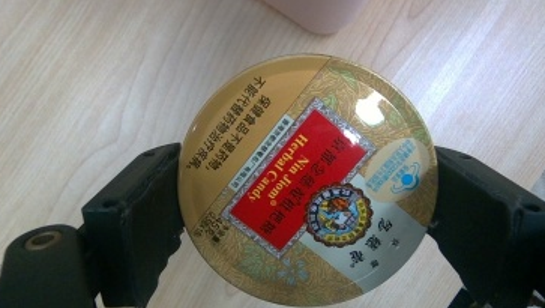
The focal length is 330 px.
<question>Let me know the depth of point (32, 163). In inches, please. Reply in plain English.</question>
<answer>Measured from the camera, point (32, 163) is 8.7 in away.</answer>
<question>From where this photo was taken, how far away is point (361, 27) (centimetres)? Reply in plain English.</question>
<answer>The depth of point (361, 27) is 21.0 cm.</answer>
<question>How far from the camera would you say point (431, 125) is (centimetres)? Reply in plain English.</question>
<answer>From the viewpoint of this photo, point (431, 125) is 21.0 cm away.</answer>
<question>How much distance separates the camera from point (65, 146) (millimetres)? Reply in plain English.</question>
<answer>From the viewpoint of this photo, point (65, 146) is 220 mm away.</answer>
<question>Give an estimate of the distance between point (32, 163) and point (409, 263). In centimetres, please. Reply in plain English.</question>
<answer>Point (32, 163) and point (409, 263) sit about 26.3 cm from each other.</answer>
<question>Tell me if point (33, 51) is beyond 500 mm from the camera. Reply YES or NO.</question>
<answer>NO.</answer>
